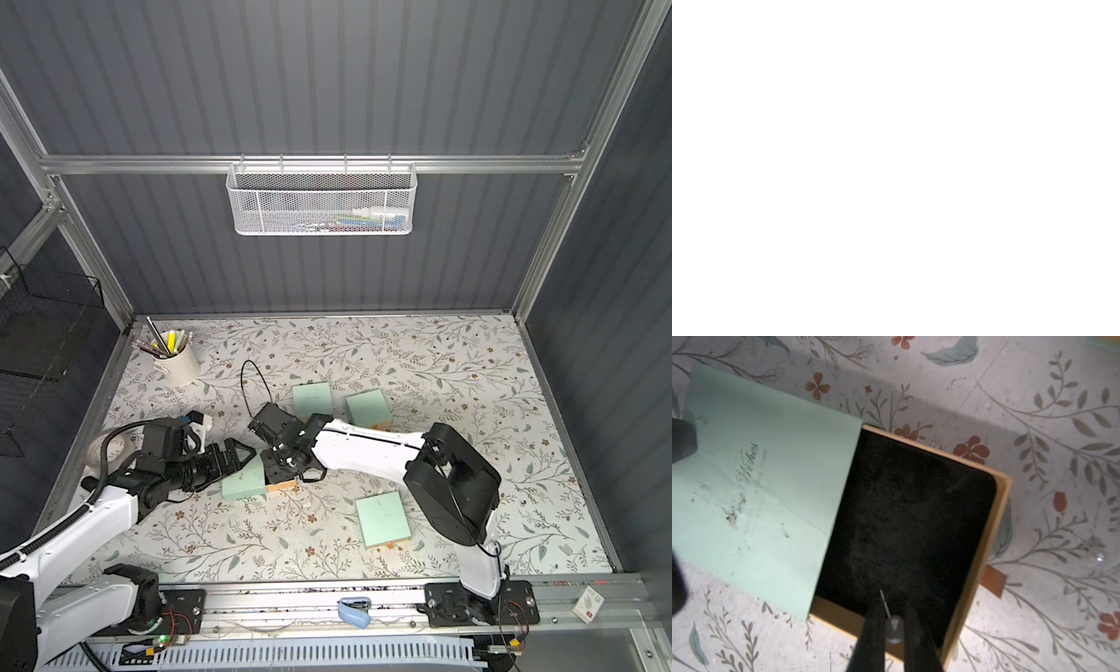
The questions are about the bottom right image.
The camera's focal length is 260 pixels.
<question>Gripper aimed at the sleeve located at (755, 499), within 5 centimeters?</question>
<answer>no</answer>
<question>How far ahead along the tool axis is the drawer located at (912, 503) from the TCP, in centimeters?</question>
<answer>about 4.1 centimeters</answer>
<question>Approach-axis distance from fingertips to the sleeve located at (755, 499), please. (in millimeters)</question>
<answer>about 36 millimeters</answer>
